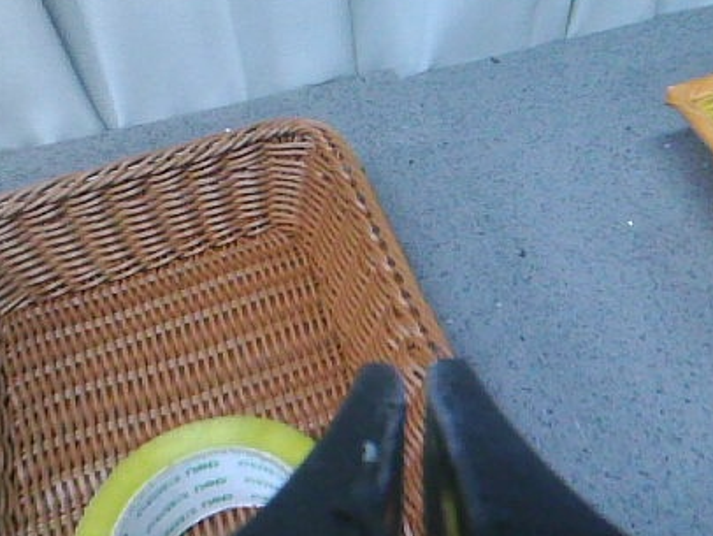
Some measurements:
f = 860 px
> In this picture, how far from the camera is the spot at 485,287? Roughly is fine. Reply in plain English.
19 inches, roughly.
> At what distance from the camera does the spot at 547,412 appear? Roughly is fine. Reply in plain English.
It's 17 inches away.
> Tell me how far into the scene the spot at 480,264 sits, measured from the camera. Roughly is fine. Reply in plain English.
Approximately 20 inches.
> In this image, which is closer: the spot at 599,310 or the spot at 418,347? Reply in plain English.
The spot at 418,347 is closer.
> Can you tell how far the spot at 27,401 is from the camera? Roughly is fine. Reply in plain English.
18 inches or so.
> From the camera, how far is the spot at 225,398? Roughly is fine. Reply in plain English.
I'd say 18 inches.
